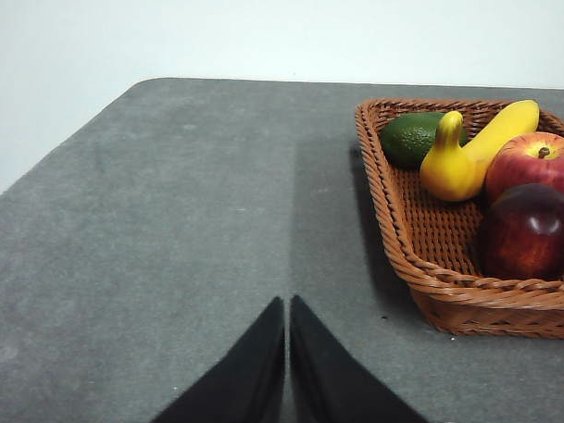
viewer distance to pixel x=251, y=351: 9.0 cm.
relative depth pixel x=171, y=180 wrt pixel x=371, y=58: -26.0 cm.
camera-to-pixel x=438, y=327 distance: 26.0 cm.
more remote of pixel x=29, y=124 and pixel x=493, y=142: Pixel x=29, y=124.
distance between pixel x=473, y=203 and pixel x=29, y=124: 74.3 cm.
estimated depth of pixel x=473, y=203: 36.9 cm.
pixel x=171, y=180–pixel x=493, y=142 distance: 29.8 cm.
